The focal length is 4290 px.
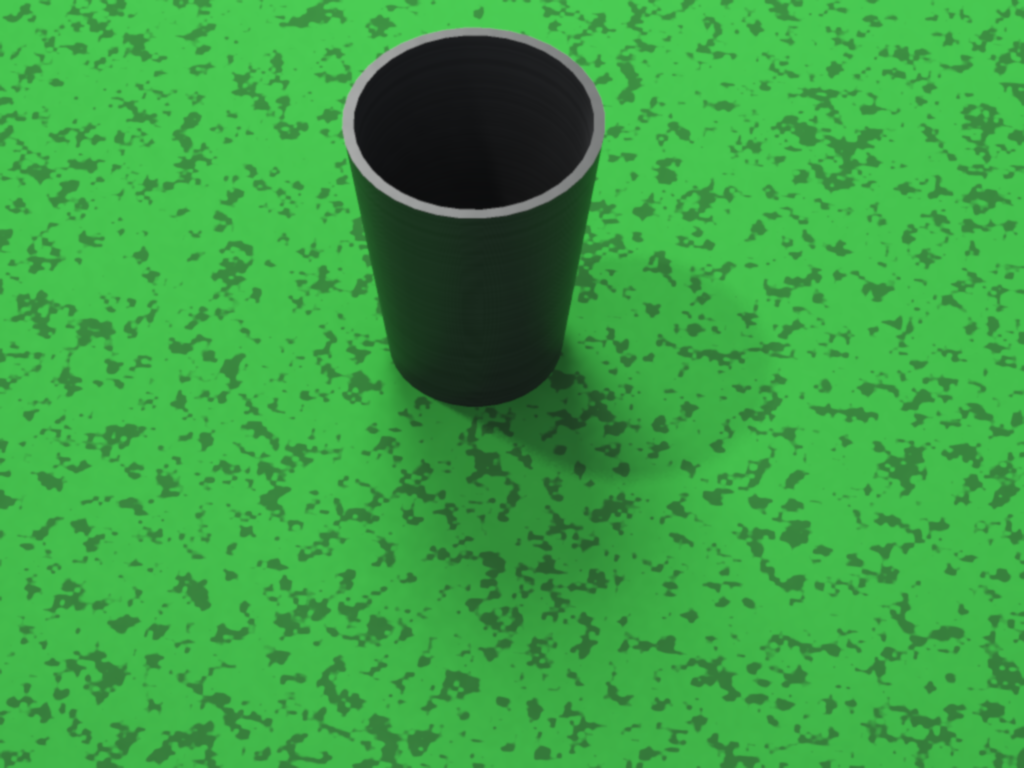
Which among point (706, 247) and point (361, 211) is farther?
point (706, 247)

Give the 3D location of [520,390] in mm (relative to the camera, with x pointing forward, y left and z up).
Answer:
(1206, -2, -2)

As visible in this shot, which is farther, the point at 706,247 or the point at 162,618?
the point at 706,247

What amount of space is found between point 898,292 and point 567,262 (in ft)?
0.380

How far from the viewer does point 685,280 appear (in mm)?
1238

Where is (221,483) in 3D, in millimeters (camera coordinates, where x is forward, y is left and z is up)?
(1189, 81, -28)

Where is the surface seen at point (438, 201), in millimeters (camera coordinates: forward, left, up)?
(1213, 21, 52)

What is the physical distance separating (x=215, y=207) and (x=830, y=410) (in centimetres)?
19.3

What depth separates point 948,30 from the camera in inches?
51.32

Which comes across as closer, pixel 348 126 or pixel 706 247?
pixel 348 126

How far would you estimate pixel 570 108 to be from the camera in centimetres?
117.4

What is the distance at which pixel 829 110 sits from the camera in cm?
128.2

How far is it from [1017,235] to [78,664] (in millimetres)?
306

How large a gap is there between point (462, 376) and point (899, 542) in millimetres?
130

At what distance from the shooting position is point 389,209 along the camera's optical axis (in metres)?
1.142

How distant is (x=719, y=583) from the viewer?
1.167m

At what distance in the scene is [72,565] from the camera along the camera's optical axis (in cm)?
117.1

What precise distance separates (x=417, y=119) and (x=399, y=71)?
0.066 ft

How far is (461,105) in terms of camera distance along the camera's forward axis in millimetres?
1191

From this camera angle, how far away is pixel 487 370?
46.93 inches
